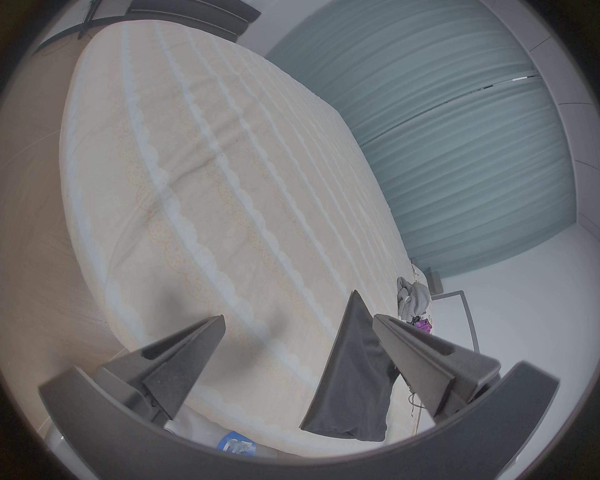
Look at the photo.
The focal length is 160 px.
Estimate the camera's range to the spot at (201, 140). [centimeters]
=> 14.8 centimeters
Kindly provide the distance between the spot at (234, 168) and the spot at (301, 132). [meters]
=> 0.256 meters
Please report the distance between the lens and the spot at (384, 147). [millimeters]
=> 1253 millimeters
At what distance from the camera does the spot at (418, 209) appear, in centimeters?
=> 133.8 centimeters
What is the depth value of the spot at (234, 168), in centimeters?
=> 17.5 centimeters
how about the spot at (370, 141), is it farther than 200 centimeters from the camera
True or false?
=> false
